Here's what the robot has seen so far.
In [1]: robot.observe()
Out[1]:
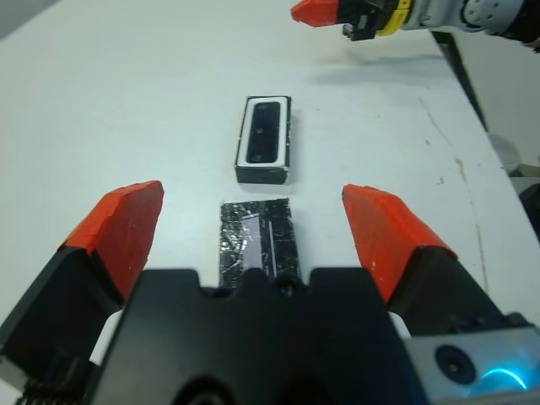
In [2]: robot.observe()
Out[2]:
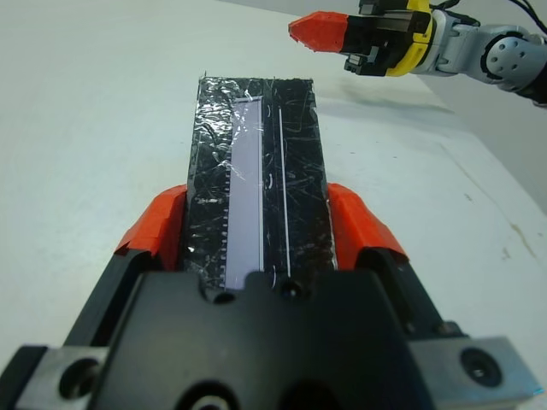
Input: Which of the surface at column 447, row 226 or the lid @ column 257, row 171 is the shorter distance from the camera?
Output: The lid @ column 257, row 171.
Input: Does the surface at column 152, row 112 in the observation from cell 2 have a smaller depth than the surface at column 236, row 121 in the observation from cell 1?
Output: Yes.
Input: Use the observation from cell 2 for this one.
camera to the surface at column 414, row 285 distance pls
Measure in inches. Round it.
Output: 3 in.
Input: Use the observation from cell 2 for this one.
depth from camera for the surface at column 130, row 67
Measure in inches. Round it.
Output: 10 in.
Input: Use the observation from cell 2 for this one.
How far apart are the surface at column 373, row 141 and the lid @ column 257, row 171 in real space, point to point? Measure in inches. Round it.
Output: 6 in.
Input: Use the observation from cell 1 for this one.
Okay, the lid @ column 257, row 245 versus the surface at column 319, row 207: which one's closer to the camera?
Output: The lid @ column 257, row 245.
